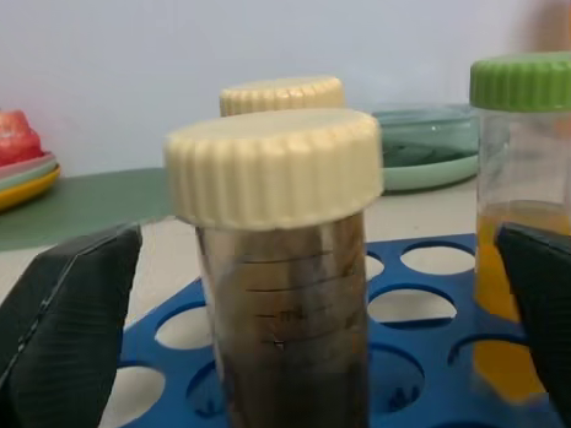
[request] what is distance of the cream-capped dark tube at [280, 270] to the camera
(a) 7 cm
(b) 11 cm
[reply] (a)
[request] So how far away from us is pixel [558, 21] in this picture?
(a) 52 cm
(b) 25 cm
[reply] (a)
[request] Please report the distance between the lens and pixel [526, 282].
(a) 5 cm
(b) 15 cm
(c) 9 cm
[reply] (c)
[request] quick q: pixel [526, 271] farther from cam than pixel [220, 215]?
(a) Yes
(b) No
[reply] (a)
